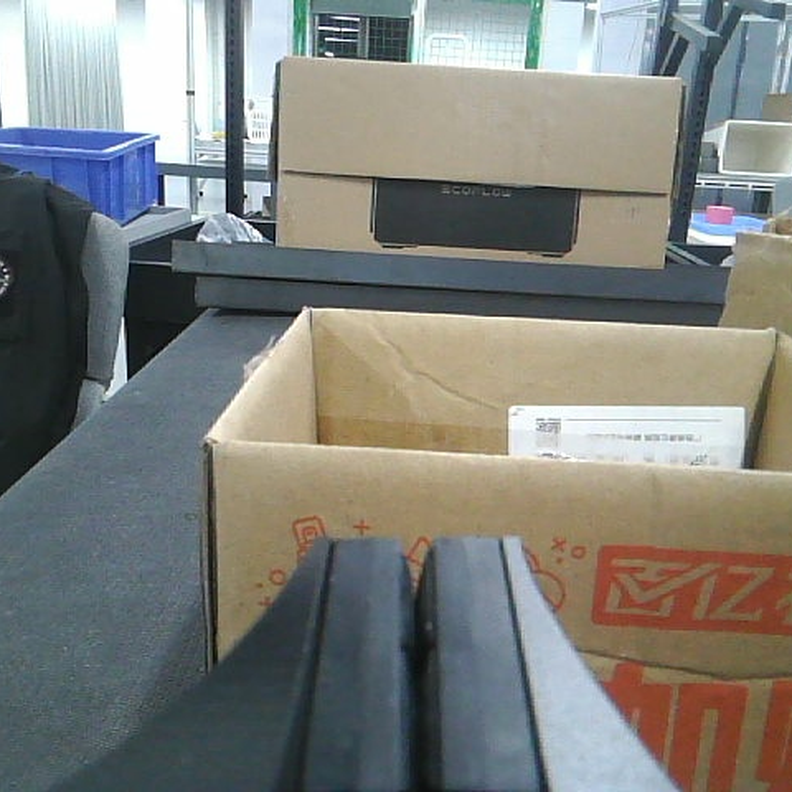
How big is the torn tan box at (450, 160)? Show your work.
True size ≈ 47.3 cm
Edges: (276, 151), (672, 173)
Size in the image = √((672 - 276)² + (173 - 151)²) = 397 px
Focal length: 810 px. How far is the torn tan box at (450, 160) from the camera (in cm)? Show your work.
Distance from the camera = focal length · true size / size in the image = 810 · 47.3 / 397 = 96.5 cm
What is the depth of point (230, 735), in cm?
6.6
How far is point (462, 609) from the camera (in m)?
0.086
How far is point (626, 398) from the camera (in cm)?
37.3
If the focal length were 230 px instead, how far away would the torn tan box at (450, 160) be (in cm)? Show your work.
Distance from the camera = focal length · true size / size in the image = 230 · 47.3 / 397 = 27.4 cm
